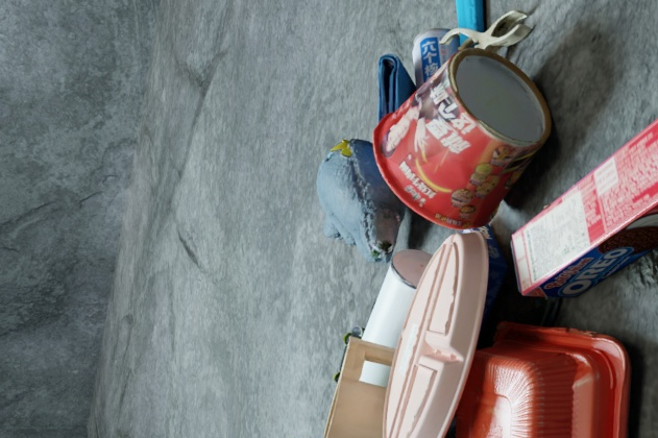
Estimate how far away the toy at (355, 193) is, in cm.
109.9
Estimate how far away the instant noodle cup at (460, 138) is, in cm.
85.0
